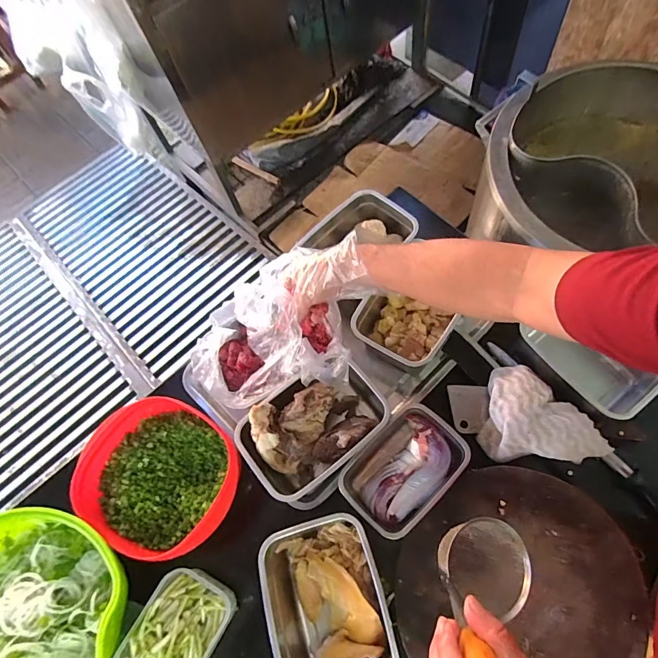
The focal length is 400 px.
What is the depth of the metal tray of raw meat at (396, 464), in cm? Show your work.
Edges: (446, 422), (362, 517)
Real size ~ 20.1 cm
Size in pixels = sqrt((446 - 362)**2 + (517 - 422)**2) = 127 px
Distance = focal length * real size / size in pixels = 400 * 20.1 / 127 = 63.3 cm
